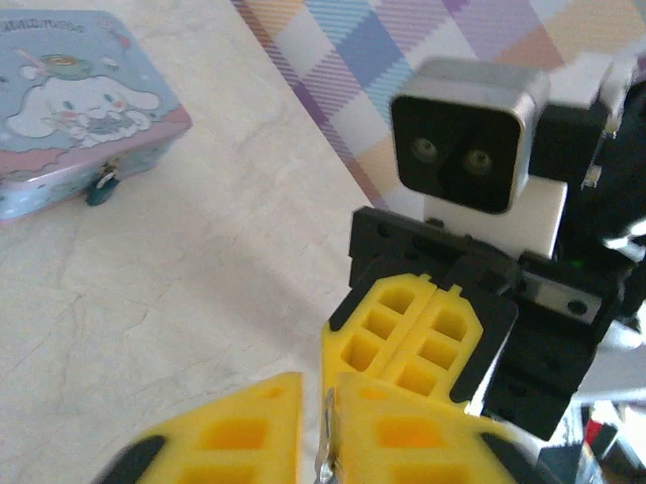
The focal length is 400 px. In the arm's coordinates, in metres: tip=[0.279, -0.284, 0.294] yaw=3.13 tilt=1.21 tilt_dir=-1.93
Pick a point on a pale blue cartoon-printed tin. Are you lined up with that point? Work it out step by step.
Pale blue cartoon-printed tin: pixel (91, 113)
Spot straight below the gripper: (37, 479)
Offset right in the picture: about -0.067 m (as if seen from straight overhead; perspective puts the point's pixel right of the landing spot)
Offset up in the picture: about 0.238 m
Picture right, in the arm's axes = (cos(yaw), sin(yaw)) = (cos(3.13), sin(3.13)) = (-1.000, 0.012)
Picture up, in the arm's axes = (-sin(yaw), cos(yaw)) = (-0.012, -1.000)
Move = offset right * picture right + offset up * picture up = -0.067 * (-1.000, 0.012) + 0.238 * (-0.012, -1.000) = (0.064, -0.239) m
New position = tip + move = (0.279, -0.284) + (0.064, -0.239) = (0.343, -0.523) m
Distance to move = sqrt(0.064^2 + (-0.239)^2) = 0.247 m
Lined up (within 0.02 m)? 0.247 >= 0.02, so no
